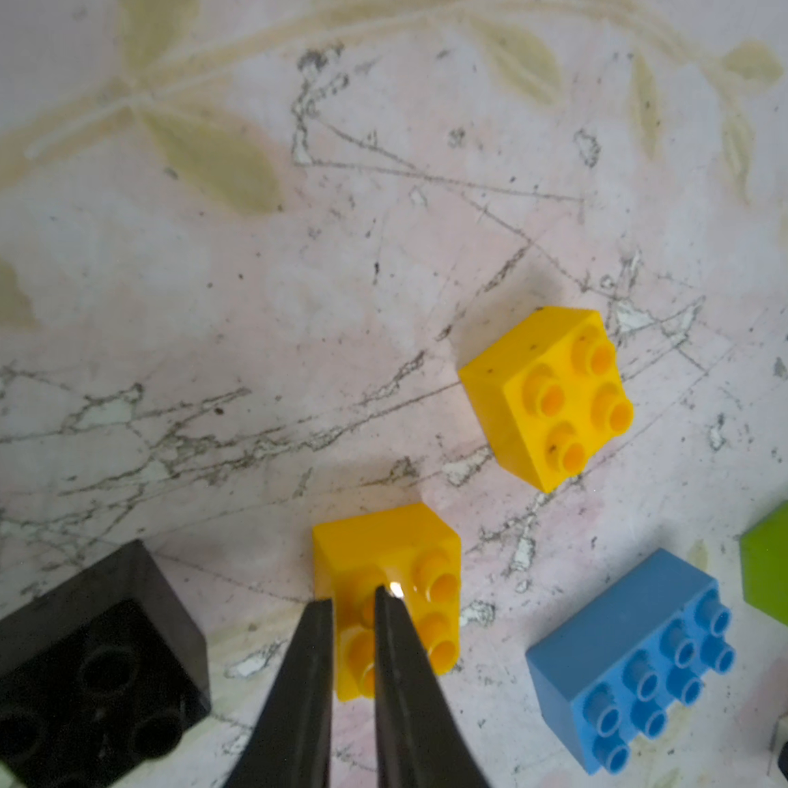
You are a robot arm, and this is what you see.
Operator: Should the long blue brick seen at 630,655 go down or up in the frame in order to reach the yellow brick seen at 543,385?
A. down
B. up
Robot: B
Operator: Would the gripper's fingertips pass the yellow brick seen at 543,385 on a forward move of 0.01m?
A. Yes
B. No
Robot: B
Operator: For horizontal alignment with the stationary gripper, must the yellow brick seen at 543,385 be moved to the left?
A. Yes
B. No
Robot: A
